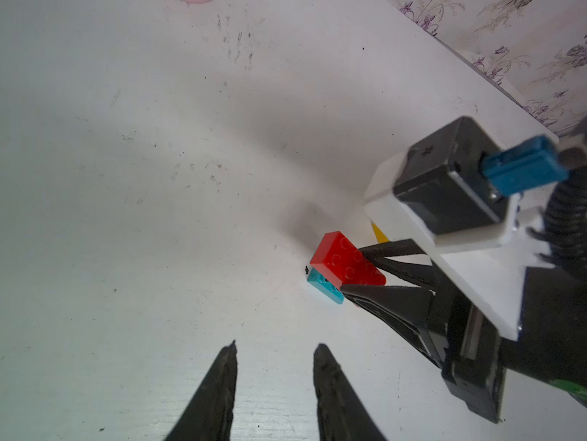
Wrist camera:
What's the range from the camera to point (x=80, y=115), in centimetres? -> 20.3 centimetres.
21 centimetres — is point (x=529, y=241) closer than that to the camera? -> yes
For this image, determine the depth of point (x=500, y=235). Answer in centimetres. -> 10.0 centimetres, roughly.
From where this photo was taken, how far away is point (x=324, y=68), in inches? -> About 13.8 inches.
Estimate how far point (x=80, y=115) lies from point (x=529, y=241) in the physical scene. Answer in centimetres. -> Just about 31.7 centimetres.
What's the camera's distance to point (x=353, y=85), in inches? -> 14.6 inches, roughly.
